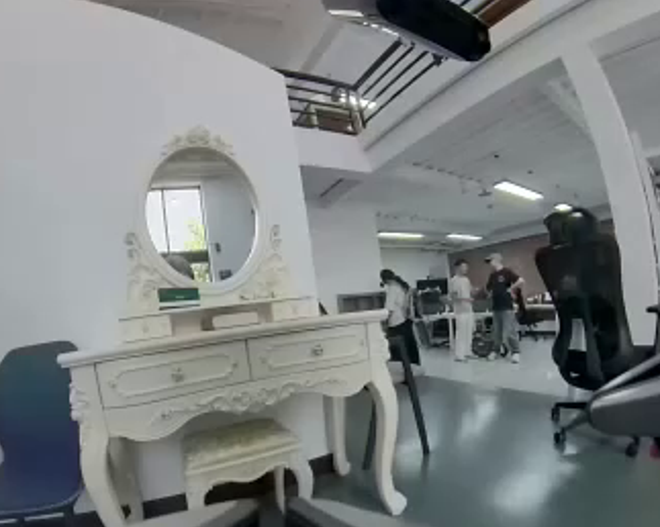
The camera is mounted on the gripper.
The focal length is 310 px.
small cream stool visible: Yes.
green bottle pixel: Green bottle not found.
